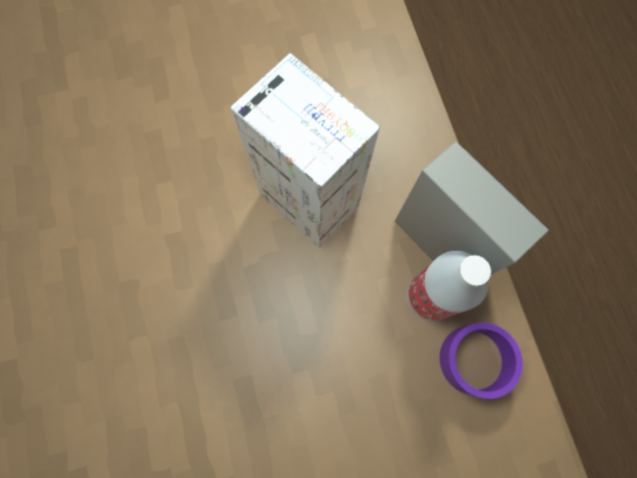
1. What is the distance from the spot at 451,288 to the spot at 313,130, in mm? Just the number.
219
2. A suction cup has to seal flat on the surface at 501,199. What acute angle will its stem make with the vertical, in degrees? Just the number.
0
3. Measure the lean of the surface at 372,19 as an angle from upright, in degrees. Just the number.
90
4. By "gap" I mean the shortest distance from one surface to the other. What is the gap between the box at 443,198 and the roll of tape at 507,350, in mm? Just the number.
49
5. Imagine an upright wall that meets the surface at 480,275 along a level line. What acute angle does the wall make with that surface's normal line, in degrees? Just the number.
0
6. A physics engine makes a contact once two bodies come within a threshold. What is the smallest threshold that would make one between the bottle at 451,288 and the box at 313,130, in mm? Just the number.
126
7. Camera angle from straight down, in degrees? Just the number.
15
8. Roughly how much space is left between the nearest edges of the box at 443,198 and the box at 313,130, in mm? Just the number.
56
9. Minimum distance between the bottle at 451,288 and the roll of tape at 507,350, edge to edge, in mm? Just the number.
21
